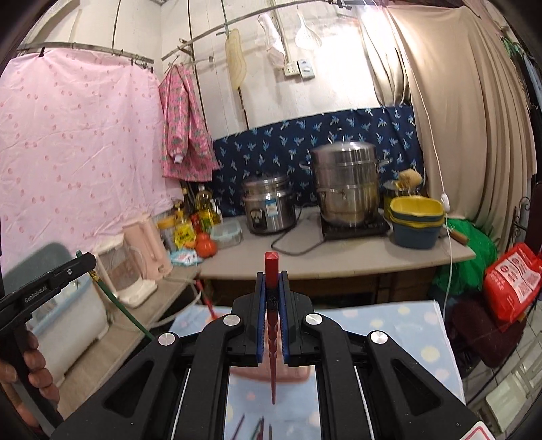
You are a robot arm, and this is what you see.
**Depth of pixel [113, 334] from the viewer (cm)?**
43.3

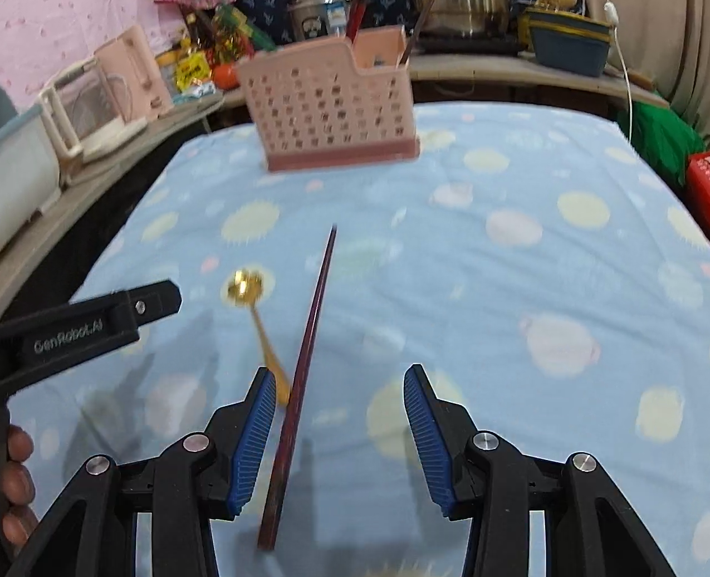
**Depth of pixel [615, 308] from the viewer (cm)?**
18.1

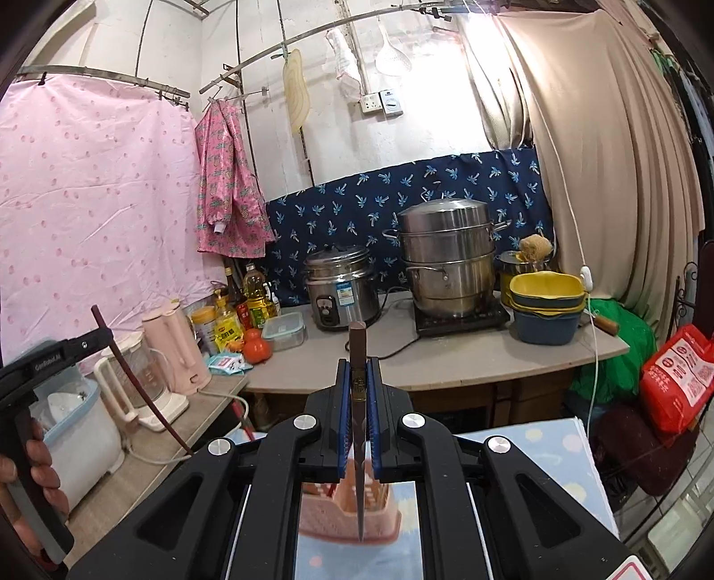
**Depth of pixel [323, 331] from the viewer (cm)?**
97.3

